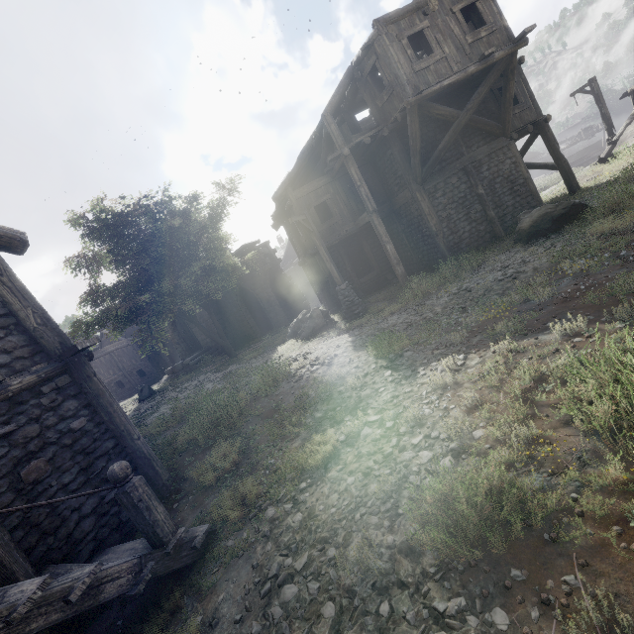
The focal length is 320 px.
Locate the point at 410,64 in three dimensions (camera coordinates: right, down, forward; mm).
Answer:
(3417, -9202, 11570)

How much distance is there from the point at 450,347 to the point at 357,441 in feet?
10.1

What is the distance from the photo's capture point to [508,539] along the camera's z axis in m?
2.74

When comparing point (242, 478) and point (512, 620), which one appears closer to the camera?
point (512, 620)

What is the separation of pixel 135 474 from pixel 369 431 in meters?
5.01

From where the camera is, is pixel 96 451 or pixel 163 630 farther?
pixel 96 451

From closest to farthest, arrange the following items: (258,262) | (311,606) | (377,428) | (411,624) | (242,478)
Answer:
(411,624) < (311,606) < (377,428) < (242,478) < (258,262)

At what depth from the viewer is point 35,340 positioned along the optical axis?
6.10 meters

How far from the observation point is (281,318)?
2372 cm

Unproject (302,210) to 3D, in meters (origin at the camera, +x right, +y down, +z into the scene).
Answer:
(-0.72, -5.37, 15.98)

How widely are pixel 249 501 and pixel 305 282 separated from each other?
32156mm

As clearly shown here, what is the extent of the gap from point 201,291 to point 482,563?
2042cm

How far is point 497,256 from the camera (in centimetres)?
1198

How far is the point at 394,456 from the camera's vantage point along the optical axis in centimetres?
457

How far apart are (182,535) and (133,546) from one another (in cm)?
109

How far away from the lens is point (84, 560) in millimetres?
5328

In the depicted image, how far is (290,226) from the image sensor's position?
59.4 ft

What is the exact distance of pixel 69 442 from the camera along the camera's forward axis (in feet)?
19.1

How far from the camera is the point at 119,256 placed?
1647cm

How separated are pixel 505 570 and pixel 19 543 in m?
6.48

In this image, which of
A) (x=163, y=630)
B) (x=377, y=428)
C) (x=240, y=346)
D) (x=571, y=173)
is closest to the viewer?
(x=163, y=630)

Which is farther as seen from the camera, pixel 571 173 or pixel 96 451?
pixel 571 173

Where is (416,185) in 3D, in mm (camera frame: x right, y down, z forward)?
(4372, -5765, 13922)
